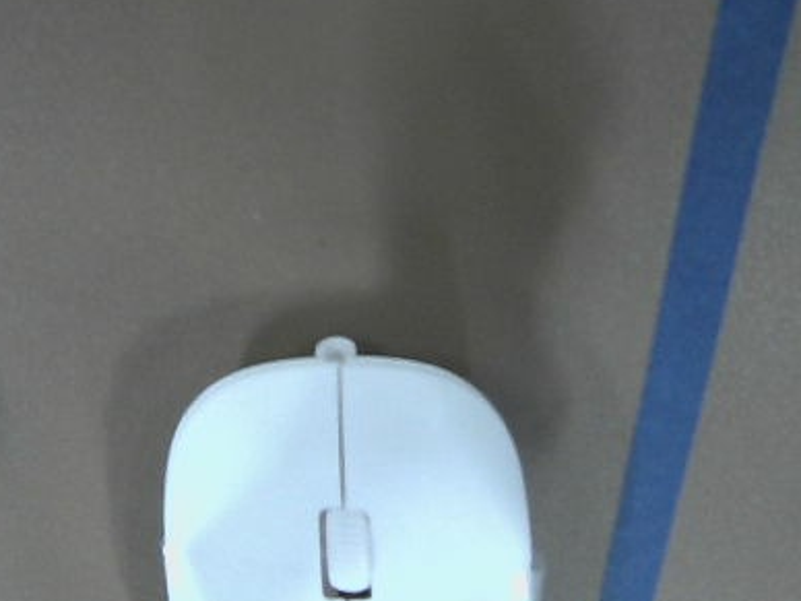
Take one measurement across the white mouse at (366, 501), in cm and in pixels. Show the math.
Physical size ≈ 5.5 cm
Edges: (166, 501), (525, 501)
Size in pixels = 525 − 166 = 359 px
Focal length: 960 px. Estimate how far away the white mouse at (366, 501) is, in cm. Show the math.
Depth = focal length × physical size / size in pixels = 960 × 5.5 / 359 = 14.7 cm
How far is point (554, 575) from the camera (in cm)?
17.6
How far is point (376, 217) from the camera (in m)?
0.142
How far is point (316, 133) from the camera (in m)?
0.136
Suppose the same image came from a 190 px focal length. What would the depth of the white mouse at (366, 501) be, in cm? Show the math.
Depth = focal length × physical size / size in pixels = 190 × 5.5 / 359 = 2.9 cm
